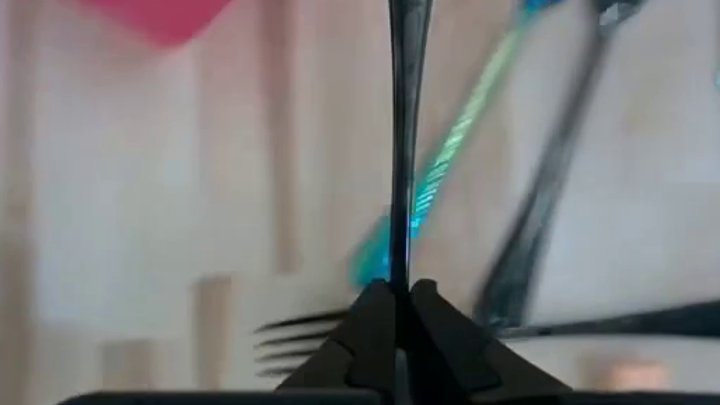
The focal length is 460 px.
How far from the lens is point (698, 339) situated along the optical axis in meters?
0.18

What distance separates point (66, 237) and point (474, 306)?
185 mm

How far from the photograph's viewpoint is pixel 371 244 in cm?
19.2

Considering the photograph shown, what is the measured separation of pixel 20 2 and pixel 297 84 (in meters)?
0.15

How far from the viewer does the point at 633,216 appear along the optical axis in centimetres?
18.7

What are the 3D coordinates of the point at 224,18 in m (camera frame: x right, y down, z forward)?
(-0.064, -0.086, 0.214)

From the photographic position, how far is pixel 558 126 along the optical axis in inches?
7.68

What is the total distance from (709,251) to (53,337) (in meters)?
0.28

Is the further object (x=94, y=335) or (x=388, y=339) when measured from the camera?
(x=94, y=335)

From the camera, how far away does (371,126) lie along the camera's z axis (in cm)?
20.1

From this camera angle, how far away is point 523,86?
7.82 inches

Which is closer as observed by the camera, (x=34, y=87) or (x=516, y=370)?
(x=516, y=370)

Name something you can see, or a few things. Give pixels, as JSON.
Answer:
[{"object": "thin dark fork", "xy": [404, 124]}]

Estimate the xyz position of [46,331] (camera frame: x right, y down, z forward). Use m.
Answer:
(-0.142, 0.058, 0.197)

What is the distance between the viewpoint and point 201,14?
0.20 meters

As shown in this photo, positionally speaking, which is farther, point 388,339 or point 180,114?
point 180,114

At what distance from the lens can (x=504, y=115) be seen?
19.7 cm

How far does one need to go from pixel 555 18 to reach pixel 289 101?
0.400 feet
